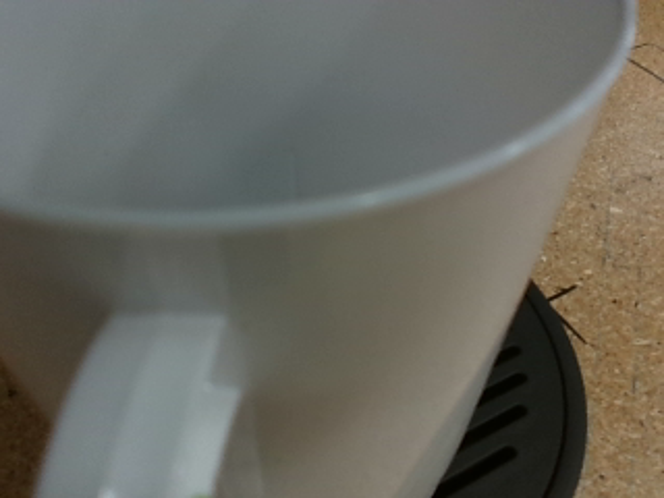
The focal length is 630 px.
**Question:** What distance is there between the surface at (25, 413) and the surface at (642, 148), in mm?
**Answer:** 242

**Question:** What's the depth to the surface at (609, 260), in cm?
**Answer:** 21.8

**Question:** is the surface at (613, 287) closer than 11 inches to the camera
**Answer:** yes

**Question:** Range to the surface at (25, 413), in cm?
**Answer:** 16.5

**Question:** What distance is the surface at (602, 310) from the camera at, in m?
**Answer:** 0.202

